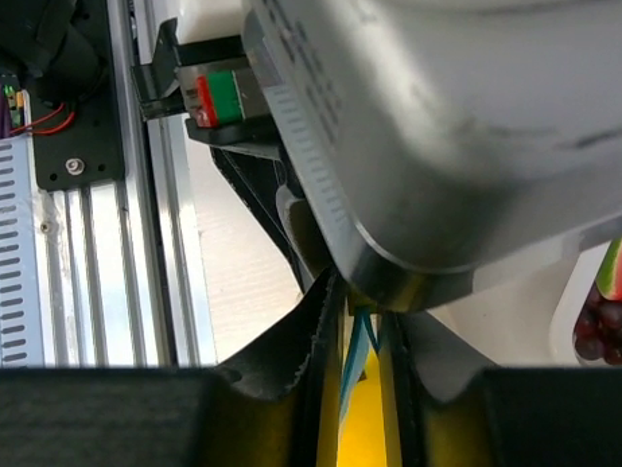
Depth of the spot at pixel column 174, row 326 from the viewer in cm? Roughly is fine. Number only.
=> 43
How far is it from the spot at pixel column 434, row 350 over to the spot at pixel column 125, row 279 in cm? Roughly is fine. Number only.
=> 39
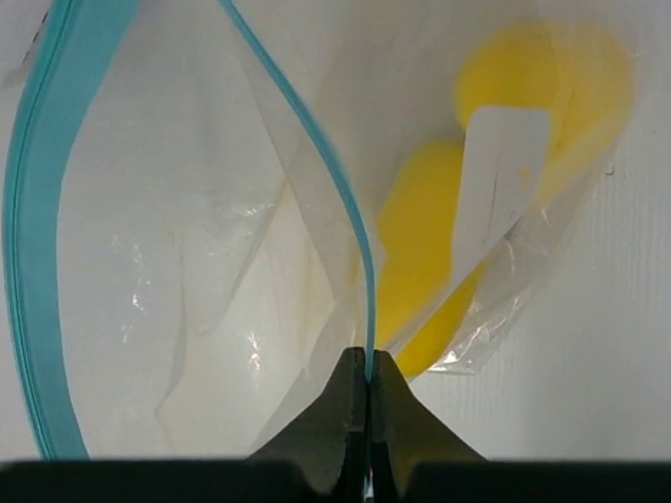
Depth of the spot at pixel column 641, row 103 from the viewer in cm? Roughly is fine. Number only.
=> 28
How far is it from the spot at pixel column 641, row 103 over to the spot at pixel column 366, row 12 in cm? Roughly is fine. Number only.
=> 15
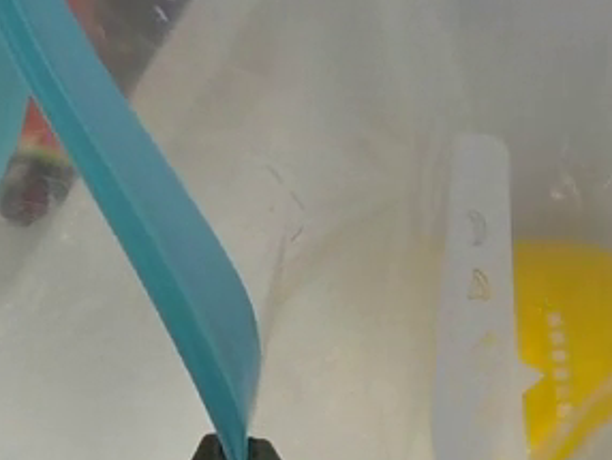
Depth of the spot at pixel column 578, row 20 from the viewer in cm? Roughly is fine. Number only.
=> 31
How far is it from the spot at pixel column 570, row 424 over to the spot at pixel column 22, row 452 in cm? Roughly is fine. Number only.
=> 26
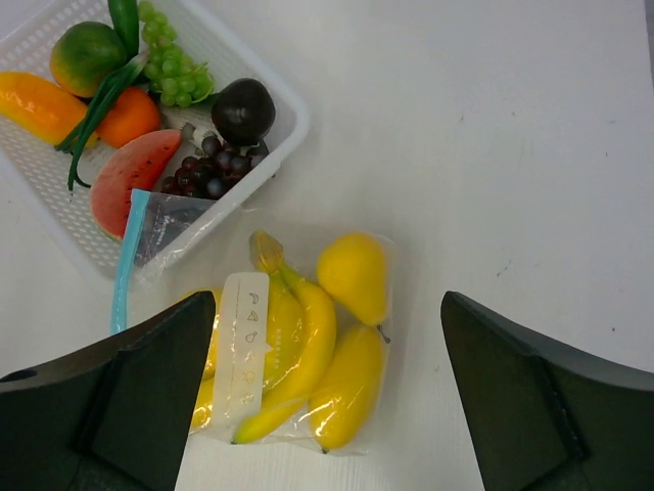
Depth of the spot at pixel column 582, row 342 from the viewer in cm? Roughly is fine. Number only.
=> 41
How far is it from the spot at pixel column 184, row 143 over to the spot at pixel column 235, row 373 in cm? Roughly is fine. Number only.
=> 29
